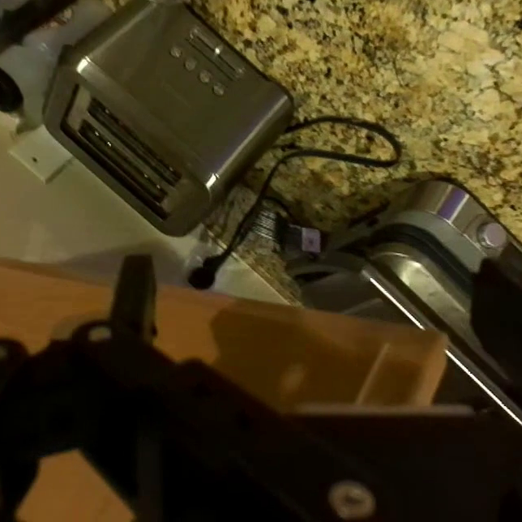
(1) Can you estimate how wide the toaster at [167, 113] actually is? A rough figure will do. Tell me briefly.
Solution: It measures about 25 cm.
